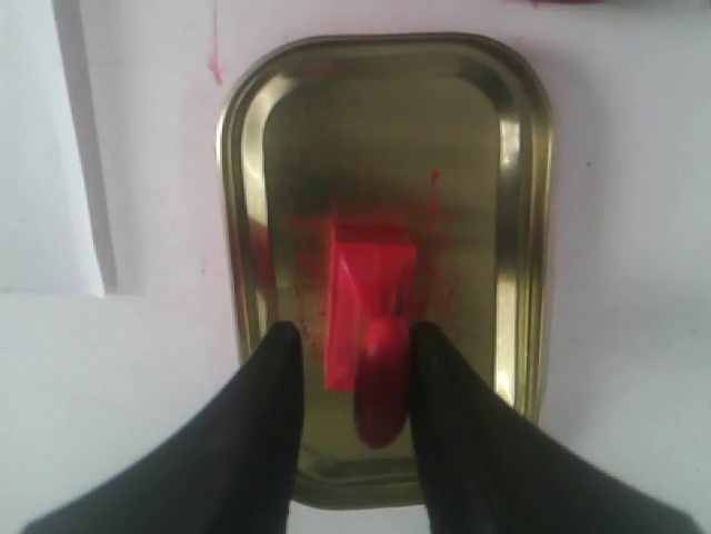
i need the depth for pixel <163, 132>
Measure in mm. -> 145 millimeters.
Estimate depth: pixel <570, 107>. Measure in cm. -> 15.3 centimeters.
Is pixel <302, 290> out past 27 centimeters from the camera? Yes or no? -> No.
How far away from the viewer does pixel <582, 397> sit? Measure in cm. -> 17.4 centimeters.
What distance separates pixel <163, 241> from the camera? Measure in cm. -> 15.2 centimeters.
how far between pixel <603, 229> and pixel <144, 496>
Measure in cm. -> 14.1 centimeters.
